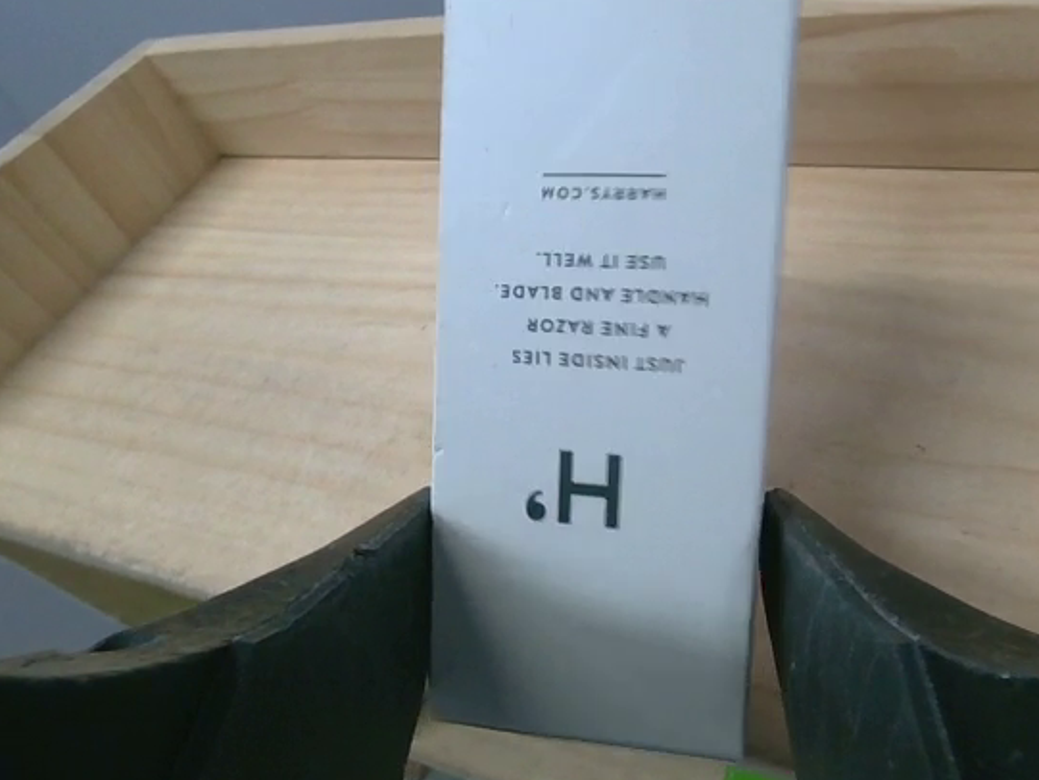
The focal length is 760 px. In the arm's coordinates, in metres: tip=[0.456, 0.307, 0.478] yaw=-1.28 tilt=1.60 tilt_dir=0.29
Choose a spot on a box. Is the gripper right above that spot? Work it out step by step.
Box: at (613, 302)
Where the gripper would land: (600, 506)
Error right in the picture ≈ 0.013 m
Error up in the picture ≈ 0.009 m
Picture right, in the arm's axes = (cos(yaw), sin(yaw)) = (cos(-1.28), sin(-1.28)) = (0.287, -0.958)
Picture up, in the arm's axes = (-sin(yaw), cos(yaw)) = (0.958, 0.287)
Move = error right * picture right + error up * picture up = 0.013 * (0.287, -0.958) + 0.009 * (0.958, 0.287) = (0.012, -0.010) m
Goal = tip + move = (0.456, 0.307) + (0.012, -0.010) = (0.468, 0.297) m
Length of the move = sqrt(0.012^2 + (-0.010)^2) = 0.016 m
Lined up (within 0.02 m)? 0.016 < 0.02, so yes
